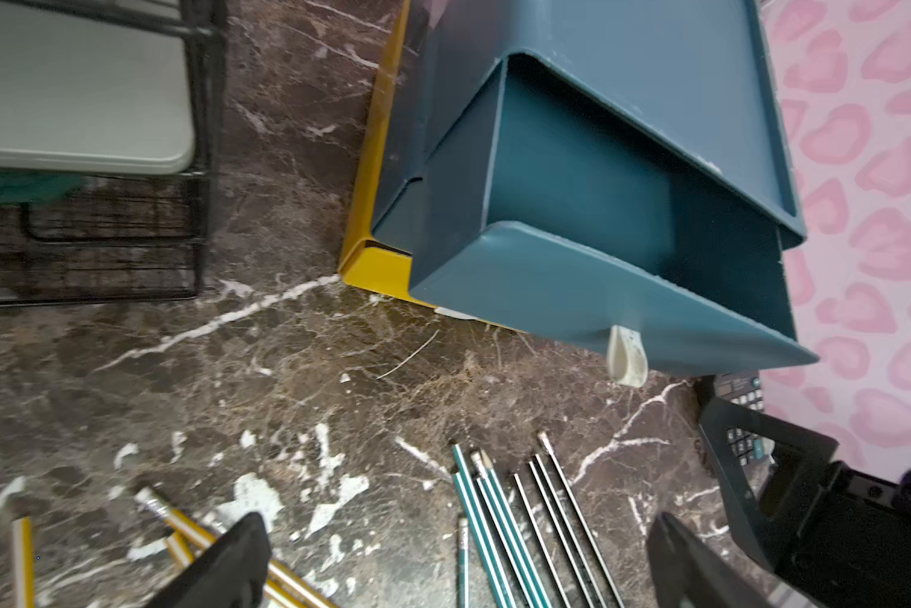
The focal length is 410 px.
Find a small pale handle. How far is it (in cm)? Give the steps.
Pixel: (625, 343)
Opposite edges: (628, 328), (628, 385)
Size in pixels = 385 - 328 = 57 px
Actual size: about 2.3 cm
Depth = focal length * actual size / size in pixels = 410 * 2.3 / 57 = 16.5 cm
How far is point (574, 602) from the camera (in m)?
0.349
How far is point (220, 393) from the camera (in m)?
0.257
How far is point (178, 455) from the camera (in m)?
0.239
